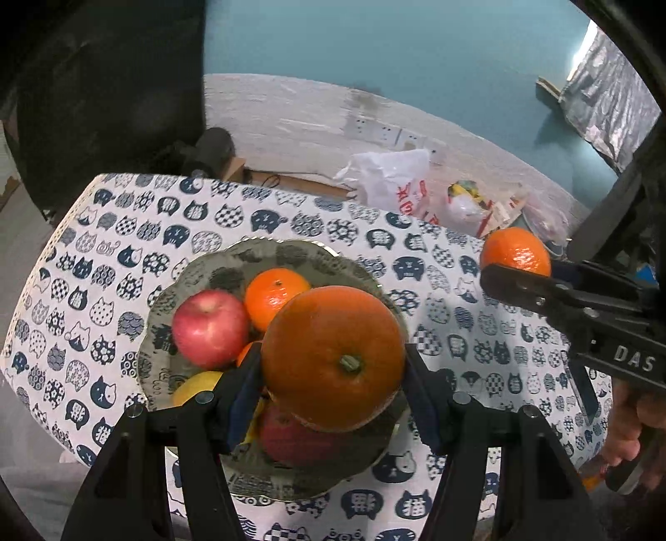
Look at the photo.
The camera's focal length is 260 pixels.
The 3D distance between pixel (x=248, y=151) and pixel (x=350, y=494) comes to 0.98 meters.
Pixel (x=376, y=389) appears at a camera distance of 0.09 meters.
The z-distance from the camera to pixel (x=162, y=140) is 0.53 meters.
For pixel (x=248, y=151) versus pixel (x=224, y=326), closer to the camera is pixel (x=224, y=326).
